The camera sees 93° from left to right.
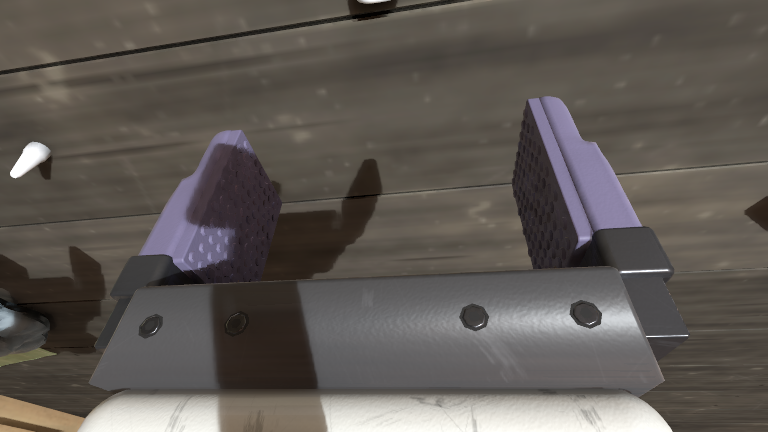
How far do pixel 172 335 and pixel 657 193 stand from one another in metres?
0.401

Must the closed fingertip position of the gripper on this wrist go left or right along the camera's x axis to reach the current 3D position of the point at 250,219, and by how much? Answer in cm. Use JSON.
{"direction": "left", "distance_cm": 4.5}

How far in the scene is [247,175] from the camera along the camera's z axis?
0.123 m

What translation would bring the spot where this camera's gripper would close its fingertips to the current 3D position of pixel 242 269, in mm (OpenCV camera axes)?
(-45, 37, -15)

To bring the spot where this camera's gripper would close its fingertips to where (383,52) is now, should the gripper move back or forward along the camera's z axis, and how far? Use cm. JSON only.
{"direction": "forward", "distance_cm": 11.5}

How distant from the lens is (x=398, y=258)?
17.24 inches

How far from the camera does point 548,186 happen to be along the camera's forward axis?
9.2cm

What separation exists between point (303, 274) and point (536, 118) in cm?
41.4

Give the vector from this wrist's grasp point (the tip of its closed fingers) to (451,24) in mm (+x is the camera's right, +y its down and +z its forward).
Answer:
(42, -100, 100)

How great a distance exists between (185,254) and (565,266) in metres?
0.092

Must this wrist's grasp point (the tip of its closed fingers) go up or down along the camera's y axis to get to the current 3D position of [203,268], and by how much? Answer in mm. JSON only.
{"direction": "down", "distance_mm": 34}

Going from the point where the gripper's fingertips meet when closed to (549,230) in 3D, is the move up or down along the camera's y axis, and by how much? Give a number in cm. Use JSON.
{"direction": "down", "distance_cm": 2.4}

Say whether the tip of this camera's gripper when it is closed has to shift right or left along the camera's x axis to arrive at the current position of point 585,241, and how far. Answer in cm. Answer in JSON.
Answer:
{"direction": "right", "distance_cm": 4.2}

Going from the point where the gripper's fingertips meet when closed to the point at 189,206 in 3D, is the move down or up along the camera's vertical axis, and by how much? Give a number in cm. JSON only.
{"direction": "down", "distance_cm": 1.8}

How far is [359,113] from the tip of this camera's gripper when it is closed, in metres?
0.165

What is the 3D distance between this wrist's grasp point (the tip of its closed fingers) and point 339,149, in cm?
18.9

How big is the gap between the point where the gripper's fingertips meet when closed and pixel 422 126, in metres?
0.171

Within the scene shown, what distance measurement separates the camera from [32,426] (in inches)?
45.31

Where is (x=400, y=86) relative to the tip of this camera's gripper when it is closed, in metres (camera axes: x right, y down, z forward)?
(0.012, -0.073, 0.134)

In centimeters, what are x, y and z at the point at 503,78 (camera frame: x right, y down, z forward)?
(8.4, -9.7, 25.6)
